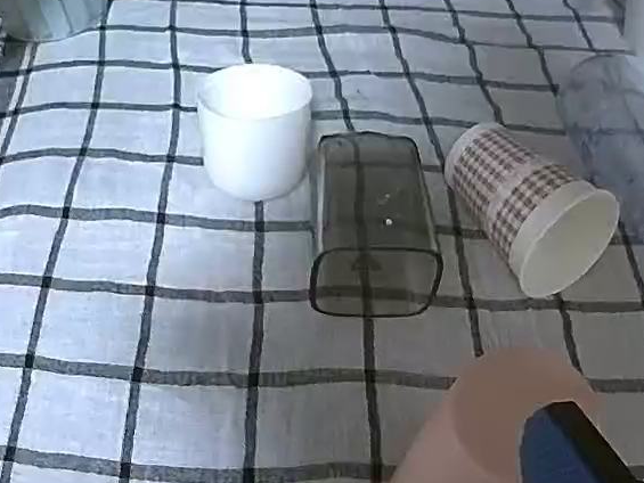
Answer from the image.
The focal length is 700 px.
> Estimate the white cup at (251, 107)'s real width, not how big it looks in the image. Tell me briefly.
6.1 centimetres, roughly.
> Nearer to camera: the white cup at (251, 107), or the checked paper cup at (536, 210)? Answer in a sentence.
The checked paper cup is closer to the camera.
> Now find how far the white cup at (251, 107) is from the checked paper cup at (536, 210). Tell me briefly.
About 17.4 centimetres.
